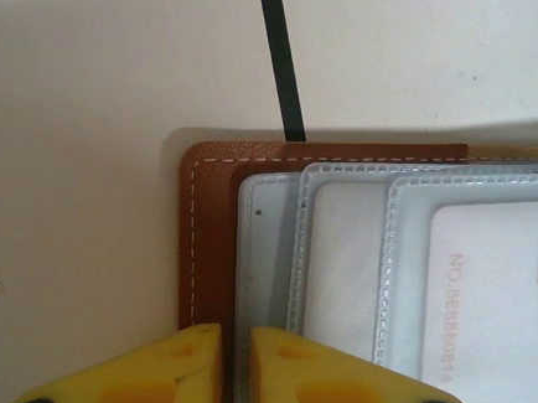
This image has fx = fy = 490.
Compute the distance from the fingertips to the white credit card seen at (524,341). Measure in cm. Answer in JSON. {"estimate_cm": 5.7}
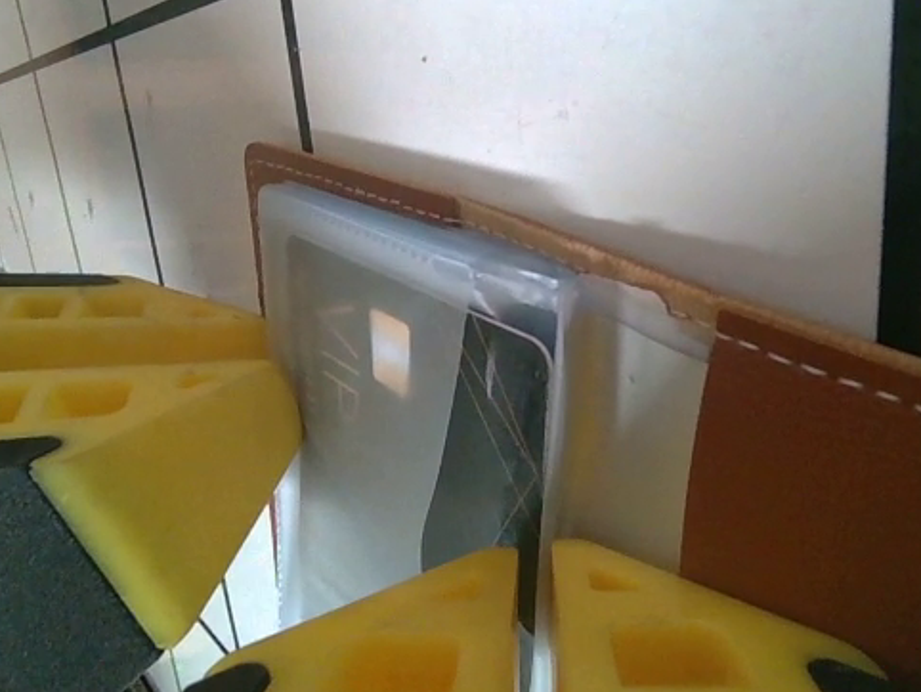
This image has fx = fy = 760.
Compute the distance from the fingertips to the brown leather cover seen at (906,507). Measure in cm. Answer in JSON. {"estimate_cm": 4.7}
